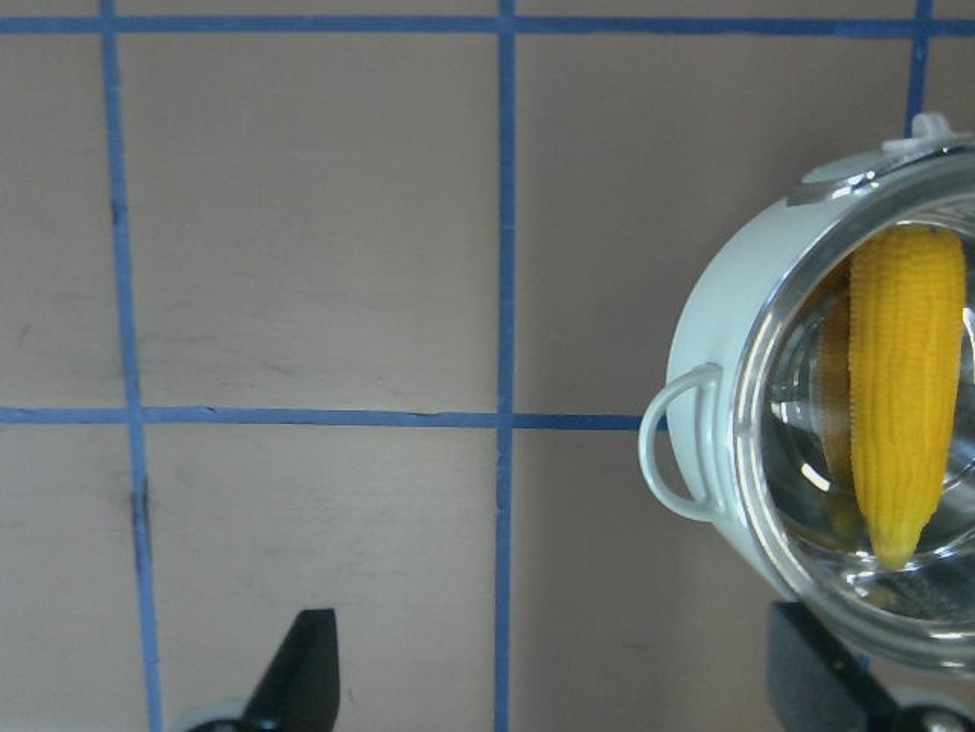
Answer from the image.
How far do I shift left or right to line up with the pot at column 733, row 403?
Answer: 9.3 centimeters to the right
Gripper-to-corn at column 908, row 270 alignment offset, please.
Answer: 18.9 centimeters to the right / 8.5 centimeters up
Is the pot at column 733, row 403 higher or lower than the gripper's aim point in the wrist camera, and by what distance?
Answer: 2.6 centimeters up
